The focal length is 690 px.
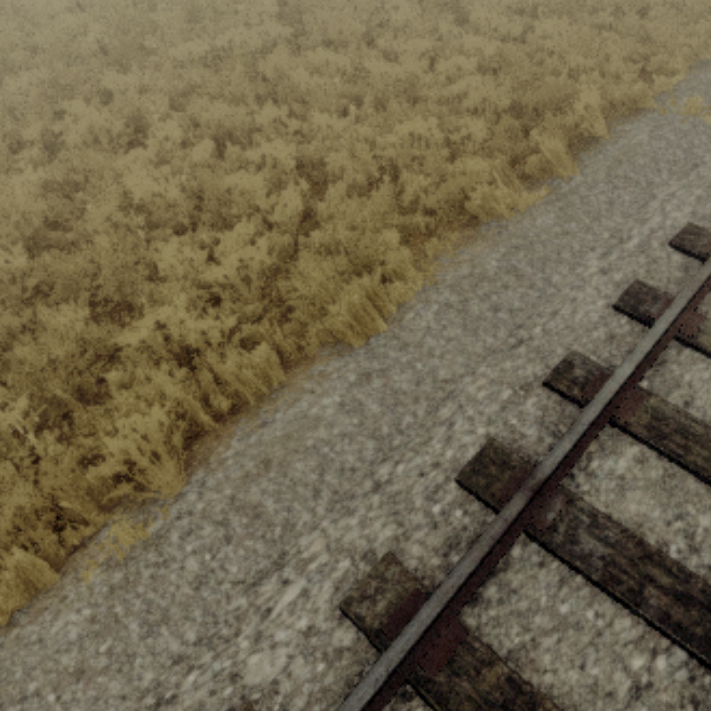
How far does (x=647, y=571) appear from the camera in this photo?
13.5ft

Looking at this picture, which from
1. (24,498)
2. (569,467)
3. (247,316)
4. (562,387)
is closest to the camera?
(569,467)

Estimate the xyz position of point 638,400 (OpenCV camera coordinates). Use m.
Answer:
(2.05, 0.33, 4.87)

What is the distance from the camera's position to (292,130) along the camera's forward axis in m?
8.50

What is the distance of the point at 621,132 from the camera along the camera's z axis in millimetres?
7837

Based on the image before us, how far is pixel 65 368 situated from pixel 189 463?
158cm

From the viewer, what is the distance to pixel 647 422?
476cm

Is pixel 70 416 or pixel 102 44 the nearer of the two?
pixel 70 416

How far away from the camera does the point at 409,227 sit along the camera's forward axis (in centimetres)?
749

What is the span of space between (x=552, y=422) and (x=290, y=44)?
28.2 ft

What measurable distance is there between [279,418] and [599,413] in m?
2.39

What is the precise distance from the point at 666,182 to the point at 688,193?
0.40 meters

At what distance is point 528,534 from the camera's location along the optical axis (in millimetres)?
4400

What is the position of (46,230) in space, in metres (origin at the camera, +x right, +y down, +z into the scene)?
(-3.20, -1.38, 7.77)

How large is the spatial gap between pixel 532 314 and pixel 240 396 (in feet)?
8.35

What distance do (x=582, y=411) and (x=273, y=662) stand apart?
2381 mm

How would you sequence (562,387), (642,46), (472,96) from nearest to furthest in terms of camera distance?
(562,387) → (472,96) → (642,46)

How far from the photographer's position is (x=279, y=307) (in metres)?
6.97

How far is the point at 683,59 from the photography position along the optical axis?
8.99m

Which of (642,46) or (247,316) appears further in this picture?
(642,46)

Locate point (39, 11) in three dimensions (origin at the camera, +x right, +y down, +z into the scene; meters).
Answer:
(-5.13, -5.68, 11.51)

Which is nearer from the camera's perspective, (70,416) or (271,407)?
(271,407)

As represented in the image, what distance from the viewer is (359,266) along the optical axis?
6973 mm
